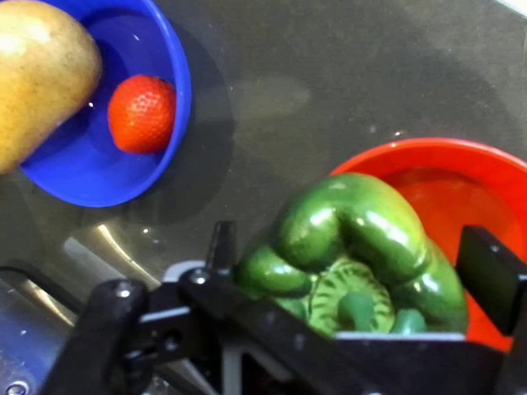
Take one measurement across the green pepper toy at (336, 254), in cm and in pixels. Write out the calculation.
Physical size ≈ 6.5 cm
Edges: (244, 256), (441, 252)
Size in pixels = √((441 − 244)² + (256 − 252)²) = 197 px
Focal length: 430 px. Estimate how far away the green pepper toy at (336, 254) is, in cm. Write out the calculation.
Depth = focal length × physical size ÷ size in pixels = 430 × 6.5 ÷ 197 = 14.2 cm
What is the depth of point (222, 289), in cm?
11.4
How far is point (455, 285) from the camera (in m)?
0.138
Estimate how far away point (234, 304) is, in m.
0.106
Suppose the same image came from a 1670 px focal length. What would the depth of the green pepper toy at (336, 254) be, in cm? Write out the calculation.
Depth = focal length × physical size ÷ size in pixels = 1670 × 6.5 ÷ 197 = 55.1 cm
